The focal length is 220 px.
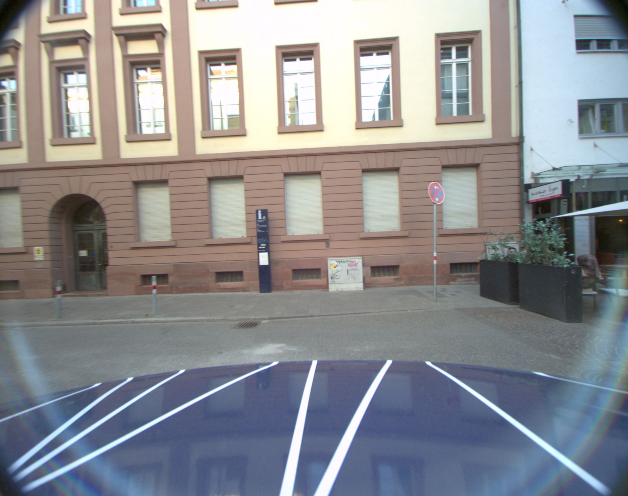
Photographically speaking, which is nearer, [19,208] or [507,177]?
[507,177]

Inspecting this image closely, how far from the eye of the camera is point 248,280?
7643 millimetres

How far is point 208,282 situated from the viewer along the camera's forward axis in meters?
7.68

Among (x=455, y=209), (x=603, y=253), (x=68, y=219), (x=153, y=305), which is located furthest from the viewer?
(x=603, y=253)

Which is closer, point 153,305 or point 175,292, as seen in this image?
point 153,305

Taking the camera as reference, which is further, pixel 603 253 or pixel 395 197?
pixel 603 253

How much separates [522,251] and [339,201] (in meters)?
4.82

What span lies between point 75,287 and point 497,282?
1406cm

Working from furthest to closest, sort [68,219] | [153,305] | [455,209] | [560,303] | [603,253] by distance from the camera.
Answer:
[603,253]
[68,219]
[455,209]
[153,305]
[560,303]

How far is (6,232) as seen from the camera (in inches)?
320

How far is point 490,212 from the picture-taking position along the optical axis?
736 cm

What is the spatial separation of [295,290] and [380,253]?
3.16 meters

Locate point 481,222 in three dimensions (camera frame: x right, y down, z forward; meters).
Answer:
(5.63, -0.94, 7.48)

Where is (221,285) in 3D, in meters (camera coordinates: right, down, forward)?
(-3.34, 1.23, 7.83)

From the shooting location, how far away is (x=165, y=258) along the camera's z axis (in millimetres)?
7758

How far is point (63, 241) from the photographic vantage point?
8273 mm

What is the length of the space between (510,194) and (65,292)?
16.3 metres

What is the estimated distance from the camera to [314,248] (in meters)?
7.56

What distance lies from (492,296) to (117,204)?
11.9 m

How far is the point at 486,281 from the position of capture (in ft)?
18.5

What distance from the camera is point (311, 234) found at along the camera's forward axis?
781cm

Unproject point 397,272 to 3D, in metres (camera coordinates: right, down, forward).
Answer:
(2.86, 0.76, 7.69)

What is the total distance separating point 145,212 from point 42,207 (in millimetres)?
3538
